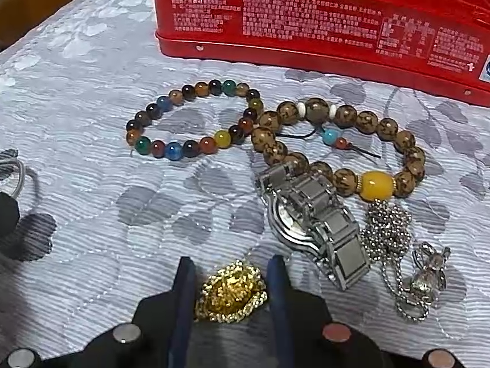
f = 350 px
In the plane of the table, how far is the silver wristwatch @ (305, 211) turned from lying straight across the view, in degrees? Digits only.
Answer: 58
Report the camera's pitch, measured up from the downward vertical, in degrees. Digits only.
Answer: 39
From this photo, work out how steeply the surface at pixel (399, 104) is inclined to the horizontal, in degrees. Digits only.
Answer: 0
